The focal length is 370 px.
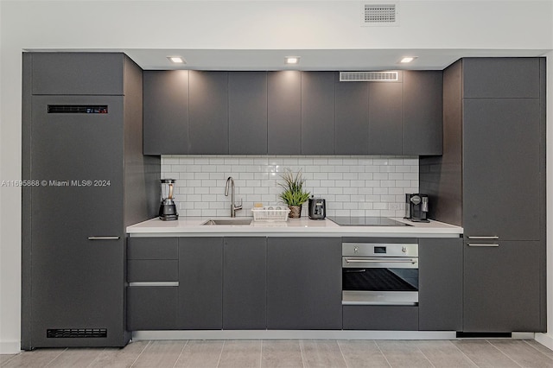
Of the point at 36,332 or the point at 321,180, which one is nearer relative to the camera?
the point at 36,332

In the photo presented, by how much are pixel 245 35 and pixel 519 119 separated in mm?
2288

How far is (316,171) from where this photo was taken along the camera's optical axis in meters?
3.80

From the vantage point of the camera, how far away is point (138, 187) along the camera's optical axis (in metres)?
3.21

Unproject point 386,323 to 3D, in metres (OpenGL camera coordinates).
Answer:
(0.89, -1.13, -3.01)

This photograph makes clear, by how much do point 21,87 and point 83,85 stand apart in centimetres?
48

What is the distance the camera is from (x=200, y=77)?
335cm

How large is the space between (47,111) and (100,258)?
1.21 m

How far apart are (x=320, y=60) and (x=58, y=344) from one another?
10.0 ft

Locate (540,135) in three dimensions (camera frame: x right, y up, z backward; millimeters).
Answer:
(2121, 392, -3002)

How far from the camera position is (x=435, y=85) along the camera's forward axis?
132 inches

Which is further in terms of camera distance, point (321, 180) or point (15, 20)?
point (321, 180)

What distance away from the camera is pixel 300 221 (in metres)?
3.43

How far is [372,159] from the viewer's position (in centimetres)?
380

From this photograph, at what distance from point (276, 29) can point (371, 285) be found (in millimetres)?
2156

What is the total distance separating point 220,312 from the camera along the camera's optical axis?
3006 millimetres

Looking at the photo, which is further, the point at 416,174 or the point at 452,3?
the point at 416,174

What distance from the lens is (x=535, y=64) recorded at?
302cm

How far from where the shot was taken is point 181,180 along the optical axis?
3766 mm

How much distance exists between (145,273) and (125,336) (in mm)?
512

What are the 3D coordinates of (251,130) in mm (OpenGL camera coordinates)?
(-221, 478, -3357)
